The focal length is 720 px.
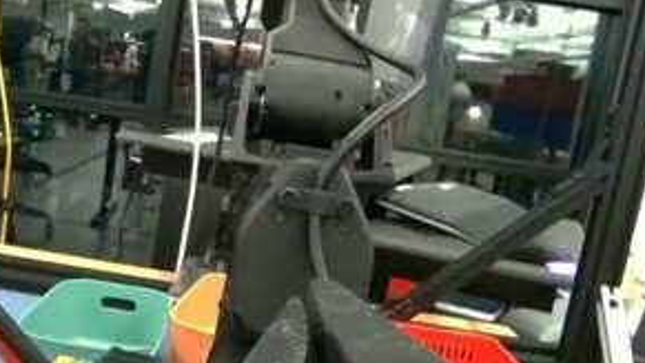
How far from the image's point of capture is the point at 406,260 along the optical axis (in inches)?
41.93

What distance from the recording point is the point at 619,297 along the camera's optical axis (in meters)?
0.78

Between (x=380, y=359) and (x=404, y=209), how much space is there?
1.09 m

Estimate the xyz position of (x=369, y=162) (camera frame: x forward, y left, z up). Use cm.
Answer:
(37.8, -2.2, 1.0)

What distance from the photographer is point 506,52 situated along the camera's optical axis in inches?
133.28

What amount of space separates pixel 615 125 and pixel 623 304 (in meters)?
0.20

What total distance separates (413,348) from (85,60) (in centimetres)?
340.7

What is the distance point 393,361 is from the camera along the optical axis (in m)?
0.08

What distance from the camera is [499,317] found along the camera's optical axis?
1035 mm

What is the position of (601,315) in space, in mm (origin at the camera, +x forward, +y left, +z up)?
(769, -278, -136)

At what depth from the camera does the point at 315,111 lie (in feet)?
1.24

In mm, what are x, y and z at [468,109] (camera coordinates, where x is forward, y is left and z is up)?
(3410, -649, 328)

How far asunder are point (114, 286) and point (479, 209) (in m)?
0.80

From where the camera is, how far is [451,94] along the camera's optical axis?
11.200 ft

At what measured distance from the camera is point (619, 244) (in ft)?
2.55

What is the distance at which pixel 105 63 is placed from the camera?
3255mm
